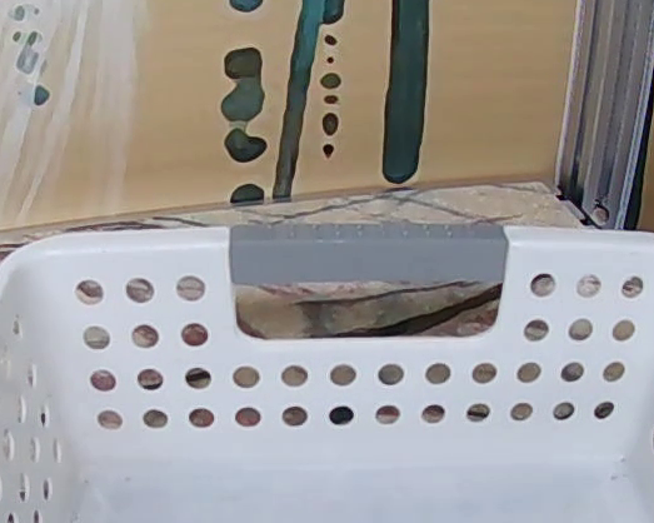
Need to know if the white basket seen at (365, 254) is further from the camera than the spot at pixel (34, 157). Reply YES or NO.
NO.
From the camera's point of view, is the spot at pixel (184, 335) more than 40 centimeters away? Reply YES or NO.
NO.
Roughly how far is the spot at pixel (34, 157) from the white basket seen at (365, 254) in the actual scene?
25.3 centimeters.
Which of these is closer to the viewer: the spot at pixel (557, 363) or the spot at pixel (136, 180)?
The spot at pixel (557, 363).
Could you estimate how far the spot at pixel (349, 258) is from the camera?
23.8 centimeters.
